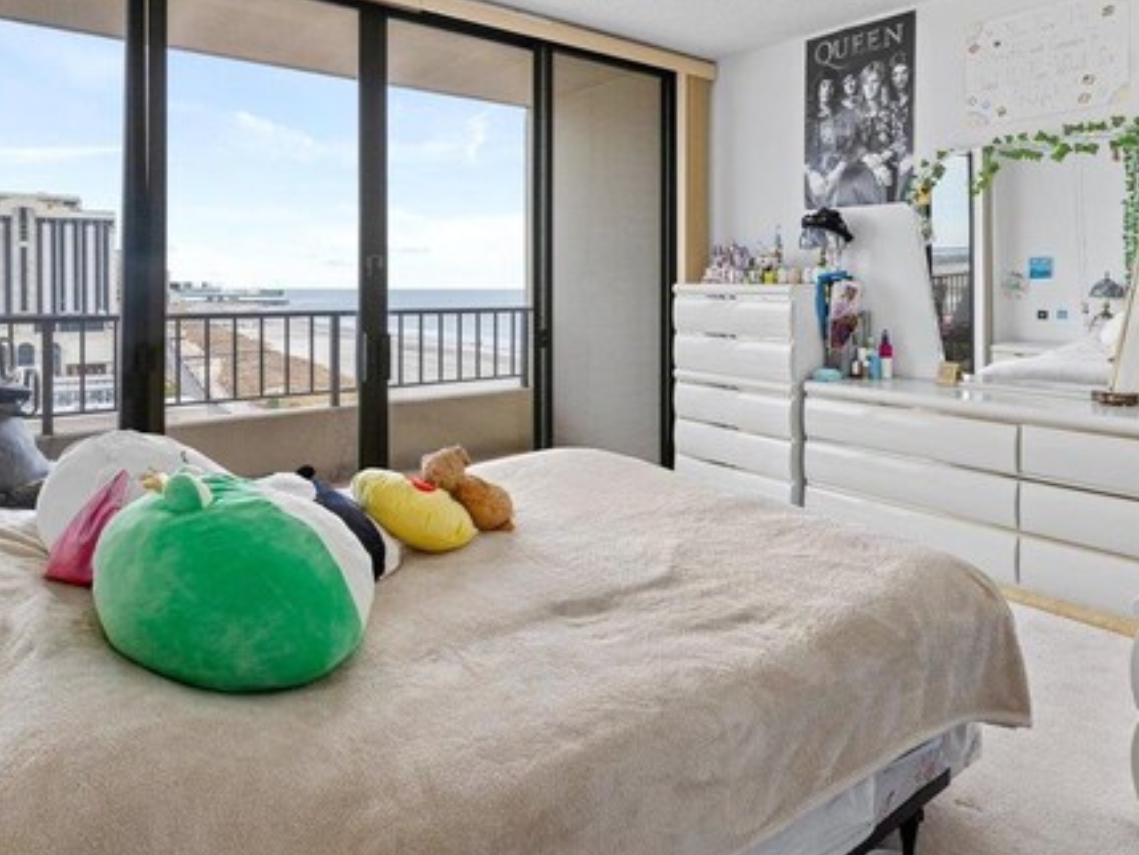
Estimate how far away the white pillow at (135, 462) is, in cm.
171.8
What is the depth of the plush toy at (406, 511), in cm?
185.5
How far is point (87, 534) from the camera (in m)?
1.541
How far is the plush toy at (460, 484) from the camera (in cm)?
199.2
